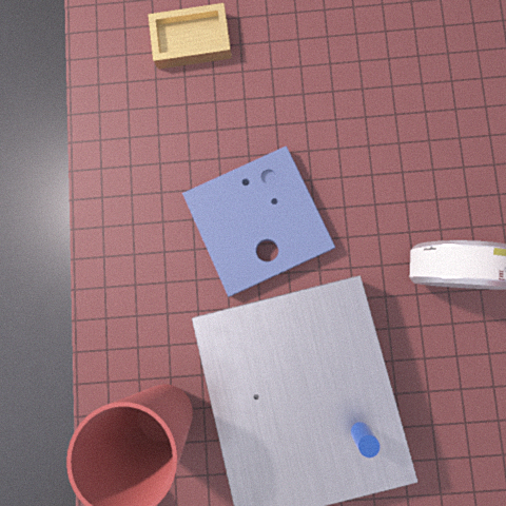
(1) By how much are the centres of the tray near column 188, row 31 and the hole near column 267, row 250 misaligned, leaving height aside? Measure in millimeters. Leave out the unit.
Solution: 248
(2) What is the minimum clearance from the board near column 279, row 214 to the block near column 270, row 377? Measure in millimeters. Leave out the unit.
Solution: 11
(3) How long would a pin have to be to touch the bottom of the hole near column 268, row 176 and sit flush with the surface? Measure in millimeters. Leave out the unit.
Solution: 4
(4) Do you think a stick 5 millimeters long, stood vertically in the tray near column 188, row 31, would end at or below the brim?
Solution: yes
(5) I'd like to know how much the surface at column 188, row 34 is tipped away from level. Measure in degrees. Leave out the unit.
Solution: 0
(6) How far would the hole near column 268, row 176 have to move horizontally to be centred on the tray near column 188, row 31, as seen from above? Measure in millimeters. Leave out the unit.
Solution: 179
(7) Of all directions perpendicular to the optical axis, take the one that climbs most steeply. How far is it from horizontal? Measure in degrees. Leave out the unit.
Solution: 7
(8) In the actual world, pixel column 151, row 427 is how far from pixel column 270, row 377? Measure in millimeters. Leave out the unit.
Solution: 135
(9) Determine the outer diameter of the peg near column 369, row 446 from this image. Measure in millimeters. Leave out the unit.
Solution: 17
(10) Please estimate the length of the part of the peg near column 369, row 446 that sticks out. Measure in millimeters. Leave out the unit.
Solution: 30
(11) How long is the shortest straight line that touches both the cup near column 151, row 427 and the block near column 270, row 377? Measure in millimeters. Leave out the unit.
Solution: 24
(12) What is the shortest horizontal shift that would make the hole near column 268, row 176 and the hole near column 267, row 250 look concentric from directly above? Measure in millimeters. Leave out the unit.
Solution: 75
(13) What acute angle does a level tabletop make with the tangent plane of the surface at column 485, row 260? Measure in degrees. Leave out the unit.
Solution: 2
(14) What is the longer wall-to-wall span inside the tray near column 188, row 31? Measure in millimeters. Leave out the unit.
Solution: 68
